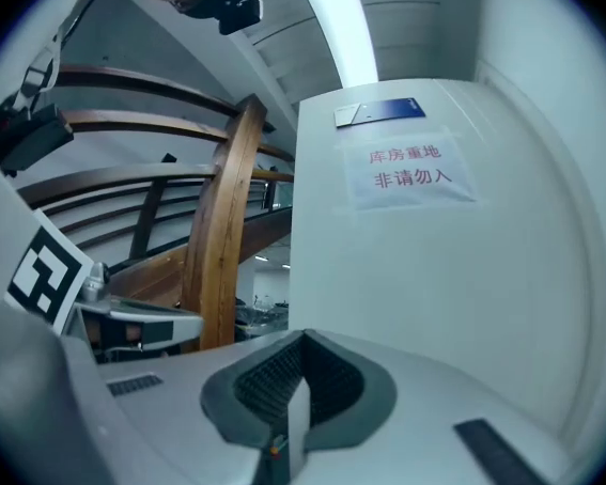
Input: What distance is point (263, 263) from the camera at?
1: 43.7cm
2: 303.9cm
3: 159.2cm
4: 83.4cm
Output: 2
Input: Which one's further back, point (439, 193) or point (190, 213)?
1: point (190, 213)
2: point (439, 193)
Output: 1
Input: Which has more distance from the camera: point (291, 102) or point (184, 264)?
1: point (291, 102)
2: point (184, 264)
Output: 1
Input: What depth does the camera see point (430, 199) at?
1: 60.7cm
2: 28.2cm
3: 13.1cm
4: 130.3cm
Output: 2
